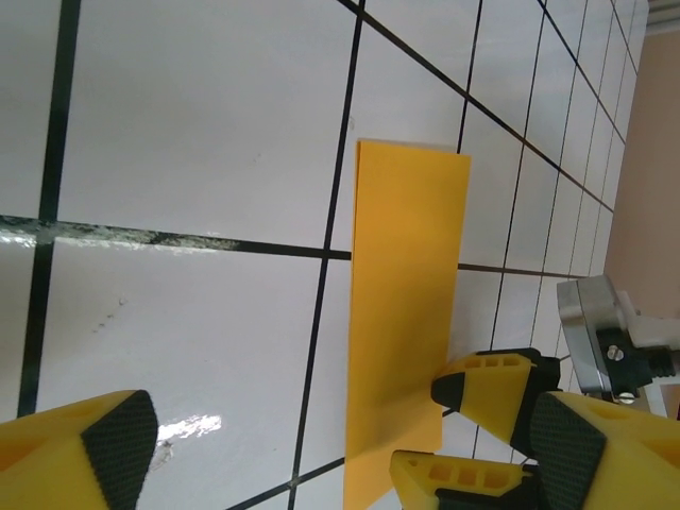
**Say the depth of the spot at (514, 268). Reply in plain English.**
Depth: 342 millimetres.

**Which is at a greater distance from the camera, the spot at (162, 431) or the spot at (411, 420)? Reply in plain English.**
The farther one is the spot at (411, 420).

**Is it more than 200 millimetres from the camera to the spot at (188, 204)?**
No

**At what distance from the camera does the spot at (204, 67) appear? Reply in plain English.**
Its depth is about 126 millimetres.

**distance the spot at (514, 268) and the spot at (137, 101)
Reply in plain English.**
I get 307 millimetres.

